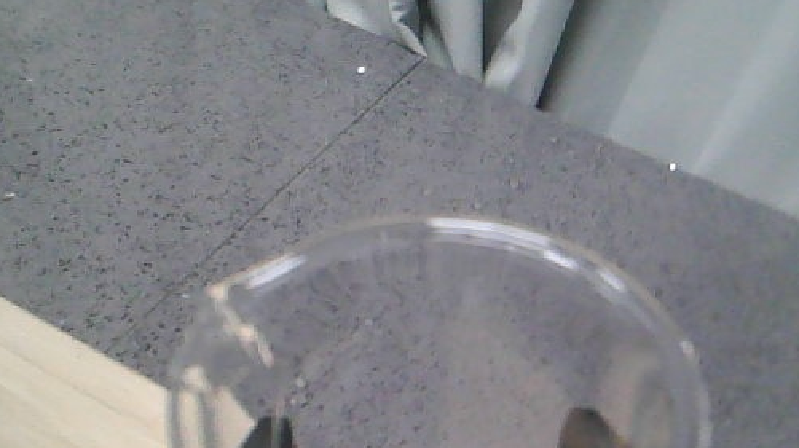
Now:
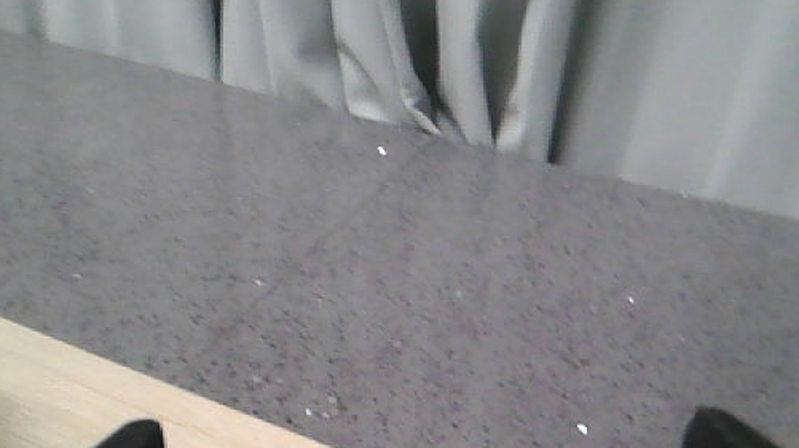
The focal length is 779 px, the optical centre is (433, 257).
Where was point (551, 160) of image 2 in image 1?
[539, 105]
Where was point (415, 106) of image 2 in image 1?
[402, 19]
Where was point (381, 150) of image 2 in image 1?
[361, 69]
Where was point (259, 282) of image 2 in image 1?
[216, 228]
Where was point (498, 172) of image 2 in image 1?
[483, 114]
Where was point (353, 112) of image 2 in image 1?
[332, 12]
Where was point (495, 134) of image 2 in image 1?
[485, 67]
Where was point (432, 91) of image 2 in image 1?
[423, 4]
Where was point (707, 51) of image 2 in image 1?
[729, 20]
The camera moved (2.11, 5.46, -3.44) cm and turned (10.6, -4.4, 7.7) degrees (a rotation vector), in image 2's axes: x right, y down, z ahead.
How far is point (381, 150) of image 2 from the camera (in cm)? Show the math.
Same point in image 1: (361, 69)
Lens distortion: small
Corrected for the turn = (361, 69) rotated by (-10.6, 4.4, -7.7) degrees = (408, 224)
Parallax in y = 224 - 150 = 74 px
Pixels from centre = 224 - 257 = -33 px
Depth = (focal length × move down - pixels from centre × move ahead) / parallax = (779 × 5.46 - (-33) × (-3.44)) / 74 = (4253.34 - 113.52) / 74 = 4139.82 / 74 = 55.9 cm
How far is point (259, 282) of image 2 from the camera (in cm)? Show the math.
Same point in image 1: (216, 228)
Lens distortion: small
Corrected for the turn = (216, 228) rotated by (-10.6, 4.4, -7.7) degrees = (285, 397)
Parallax in y = 397 - 282 = 115 px
Pixels from centre = 397 - 257 = 140 px
Depth = (focal length × move down - pixels from centre × move ahead) / parallax = (779 × 5.46 - 140 × (-3.44)) / 115 = (4253.34 - (-481.6)) / 115 = 4734.94 / 115 = 41.2 cm
